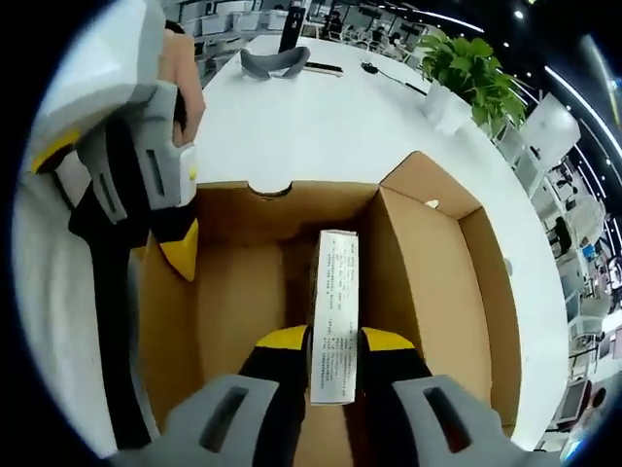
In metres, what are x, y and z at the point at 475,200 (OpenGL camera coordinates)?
(0.161, 0.041, -0.178)

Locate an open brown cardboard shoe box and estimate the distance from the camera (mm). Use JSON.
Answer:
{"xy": [234, 293], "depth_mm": 165}

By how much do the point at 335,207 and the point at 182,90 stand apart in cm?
12.7

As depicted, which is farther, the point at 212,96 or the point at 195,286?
the point at 212,96

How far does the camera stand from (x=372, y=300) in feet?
0.46

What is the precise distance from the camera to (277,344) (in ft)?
0.27

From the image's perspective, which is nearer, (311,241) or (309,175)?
(311,241)

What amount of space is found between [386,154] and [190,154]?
0.31 meters

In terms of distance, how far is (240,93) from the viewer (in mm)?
316

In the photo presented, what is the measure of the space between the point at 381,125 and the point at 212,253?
0.38 meters

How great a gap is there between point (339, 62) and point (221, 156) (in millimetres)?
690

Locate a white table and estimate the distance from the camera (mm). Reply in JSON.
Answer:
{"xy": [322, 126], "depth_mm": 312}

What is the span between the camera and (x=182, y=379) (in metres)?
0.09

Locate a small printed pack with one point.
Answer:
(333,302)

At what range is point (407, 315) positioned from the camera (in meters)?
0.11

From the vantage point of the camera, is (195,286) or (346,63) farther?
(346,63)

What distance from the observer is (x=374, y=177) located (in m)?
0.28

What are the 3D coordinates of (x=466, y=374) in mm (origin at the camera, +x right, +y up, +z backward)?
(119, -116, -115)

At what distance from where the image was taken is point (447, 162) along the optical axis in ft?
1.25

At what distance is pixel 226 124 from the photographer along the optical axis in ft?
0.87

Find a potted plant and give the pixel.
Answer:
(467,59)
